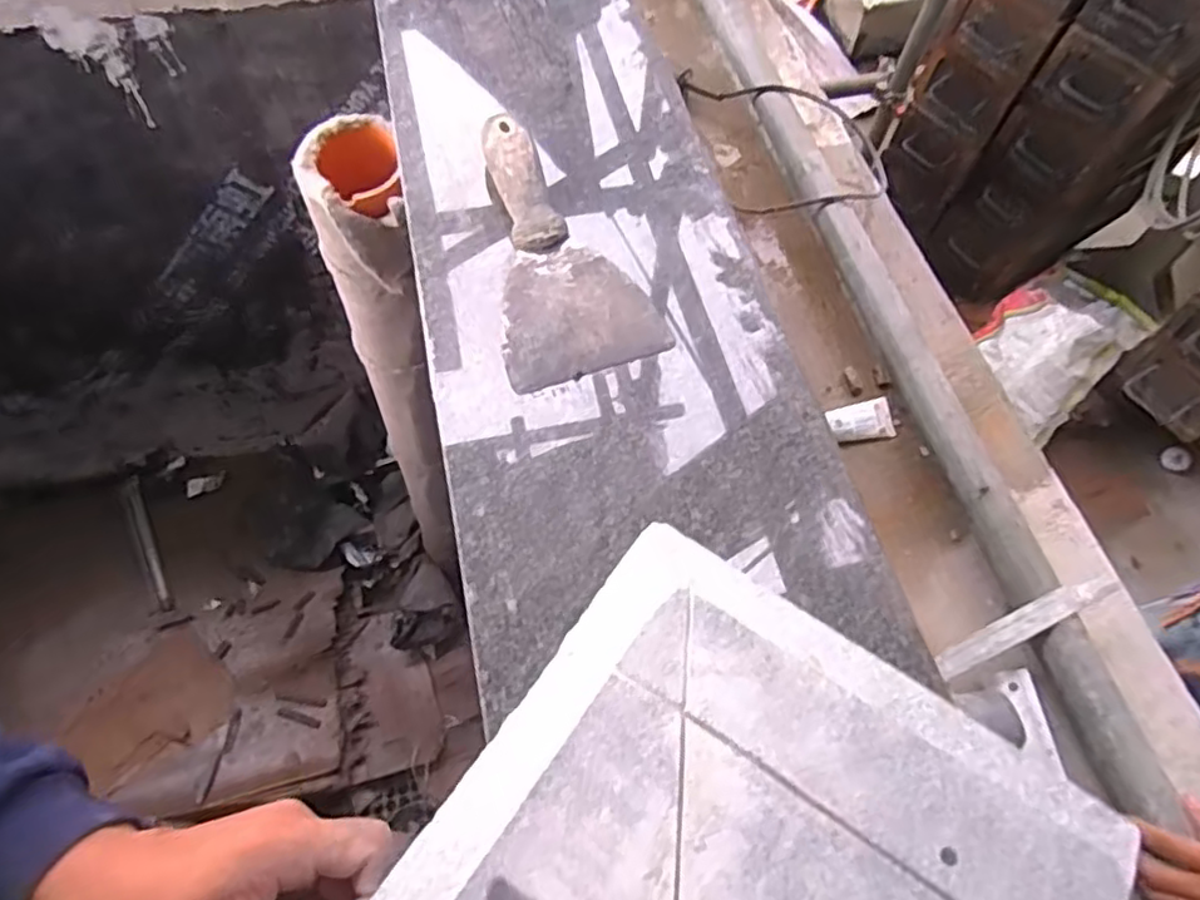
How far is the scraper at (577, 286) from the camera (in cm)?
44.5
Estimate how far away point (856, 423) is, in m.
0.851
